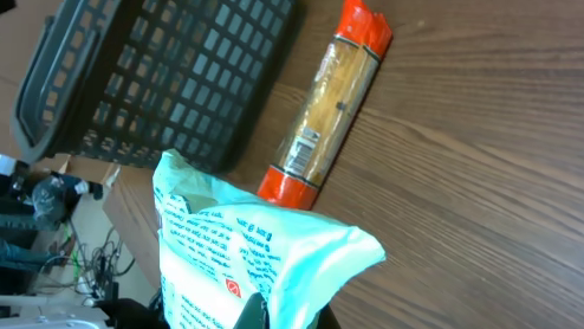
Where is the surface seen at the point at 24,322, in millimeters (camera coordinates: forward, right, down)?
(373, -268, 158)

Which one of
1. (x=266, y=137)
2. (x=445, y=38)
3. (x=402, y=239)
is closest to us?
(x=402, y=239)

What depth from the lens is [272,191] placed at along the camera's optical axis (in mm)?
474

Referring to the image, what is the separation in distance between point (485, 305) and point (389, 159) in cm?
18.3

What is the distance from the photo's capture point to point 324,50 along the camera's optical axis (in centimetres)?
58.6

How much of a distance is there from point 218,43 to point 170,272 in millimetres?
446

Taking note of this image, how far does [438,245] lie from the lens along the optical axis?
1.257ft

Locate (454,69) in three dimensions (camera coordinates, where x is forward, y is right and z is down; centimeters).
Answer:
(43.2, 18.1, -10.6)

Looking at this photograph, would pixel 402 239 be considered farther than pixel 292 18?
No

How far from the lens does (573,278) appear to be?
0.999ft

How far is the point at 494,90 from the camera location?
1.296 feet

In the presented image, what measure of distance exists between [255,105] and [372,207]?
27.2cm

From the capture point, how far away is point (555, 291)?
31.0 centimetres

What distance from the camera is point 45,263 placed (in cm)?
301.8

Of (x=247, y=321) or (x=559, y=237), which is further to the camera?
(x=559, y=237)

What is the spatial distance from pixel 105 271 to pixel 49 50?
220.2cm

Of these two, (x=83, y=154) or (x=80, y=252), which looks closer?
(x=83, y=154)

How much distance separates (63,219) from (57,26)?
10.106 ft

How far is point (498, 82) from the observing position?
0.395 m

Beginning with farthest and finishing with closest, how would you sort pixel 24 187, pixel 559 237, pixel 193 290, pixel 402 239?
pixel 24 187, pixel 402 239, pixel 559 237, pixel 193 290

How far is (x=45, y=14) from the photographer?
2.477 ft

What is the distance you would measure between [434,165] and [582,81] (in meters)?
0.147

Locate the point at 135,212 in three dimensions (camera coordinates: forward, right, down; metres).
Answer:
(0.830, -0.342, 0.105)
